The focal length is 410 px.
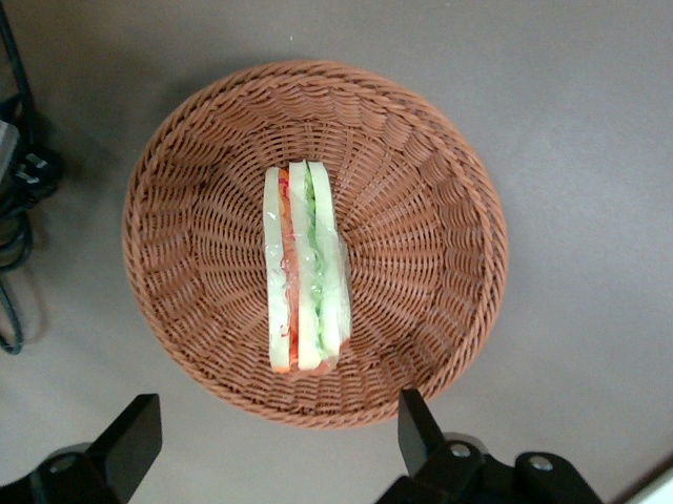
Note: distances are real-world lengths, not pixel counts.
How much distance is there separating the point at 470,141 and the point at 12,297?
1.528ft

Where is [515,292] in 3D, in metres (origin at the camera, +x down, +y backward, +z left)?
(0.030, -0.352, -0.152)

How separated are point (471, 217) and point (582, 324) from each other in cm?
16.3

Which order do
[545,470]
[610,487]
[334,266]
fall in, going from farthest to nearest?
[610,487]
[334,266]
[545,470]

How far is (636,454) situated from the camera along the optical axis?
39.2cm

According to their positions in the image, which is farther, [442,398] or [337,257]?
[442,398]

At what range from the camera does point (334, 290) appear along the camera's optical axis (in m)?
0.266

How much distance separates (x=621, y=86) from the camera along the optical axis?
0.292 m

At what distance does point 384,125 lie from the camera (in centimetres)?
28.9

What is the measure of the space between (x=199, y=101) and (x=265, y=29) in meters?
0.083

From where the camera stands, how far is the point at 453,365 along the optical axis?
1.039 feet

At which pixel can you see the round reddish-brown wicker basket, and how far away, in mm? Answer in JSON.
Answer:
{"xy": [421, 209], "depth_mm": 322}

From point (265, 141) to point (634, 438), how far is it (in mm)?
435

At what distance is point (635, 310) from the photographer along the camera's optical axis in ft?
1.132

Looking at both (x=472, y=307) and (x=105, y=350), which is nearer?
(x=472, y=307)

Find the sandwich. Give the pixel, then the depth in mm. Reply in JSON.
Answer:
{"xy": [303, 275], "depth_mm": 263}

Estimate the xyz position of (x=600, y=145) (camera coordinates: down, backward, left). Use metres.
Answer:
(-0.085, -0.306, -0.197)

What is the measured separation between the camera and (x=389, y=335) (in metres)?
0.366

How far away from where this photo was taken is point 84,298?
1.328 feet
